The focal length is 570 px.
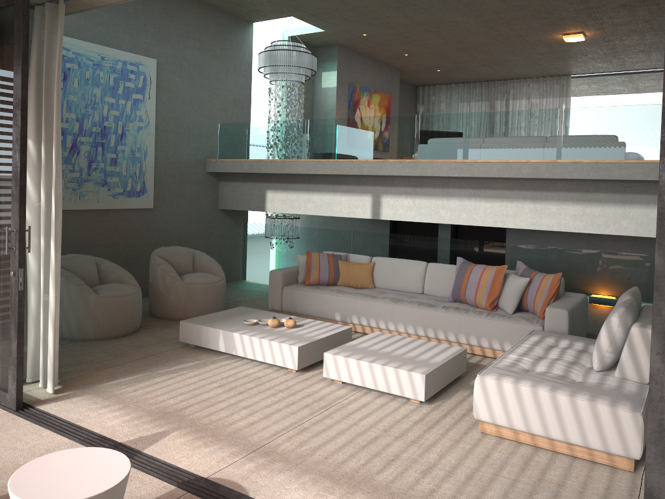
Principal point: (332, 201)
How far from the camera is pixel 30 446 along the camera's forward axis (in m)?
3.49

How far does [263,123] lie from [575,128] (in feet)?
14.1

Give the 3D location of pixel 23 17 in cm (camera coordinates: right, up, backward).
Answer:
(-209, 124, -388)

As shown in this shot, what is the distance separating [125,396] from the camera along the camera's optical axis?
14.1 ft

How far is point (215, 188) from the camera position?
354 inches

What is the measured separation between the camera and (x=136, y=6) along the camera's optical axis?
7630 millimetres

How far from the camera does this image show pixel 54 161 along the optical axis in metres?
4.25

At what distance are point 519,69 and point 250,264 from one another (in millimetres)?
7416

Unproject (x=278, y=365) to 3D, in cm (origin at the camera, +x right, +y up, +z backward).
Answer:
(-47, -142, -498)

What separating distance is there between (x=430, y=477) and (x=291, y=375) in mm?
1886

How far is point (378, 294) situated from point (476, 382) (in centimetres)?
281

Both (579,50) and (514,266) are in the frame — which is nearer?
(514,266)

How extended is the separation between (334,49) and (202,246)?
4.62 meters

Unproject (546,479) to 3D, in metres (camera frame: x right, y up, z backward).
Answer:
(1.21, -1.57, -3.25)

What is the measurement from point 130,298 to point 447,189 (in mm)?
3835

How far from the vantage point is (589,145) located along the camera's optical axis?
19.9 feet

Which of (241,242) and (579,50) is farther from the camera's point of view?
(579,50)

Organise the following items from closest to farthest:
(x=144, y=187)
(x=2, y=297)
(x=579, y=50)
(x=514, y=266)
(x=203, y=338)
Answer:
(x=2, y=297), (x=203, y=338), (x=514, y=266), (x=144, y=187), (x=579, y=50)

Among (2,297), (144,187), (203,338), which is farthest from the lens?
(144,187)

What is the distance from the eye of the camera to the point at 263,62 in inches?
373

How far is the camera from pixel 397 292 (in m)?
6.77

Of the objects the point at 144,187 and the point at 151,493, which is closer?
the point at 151,493

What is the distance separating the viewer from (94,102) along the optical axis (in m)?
7.12
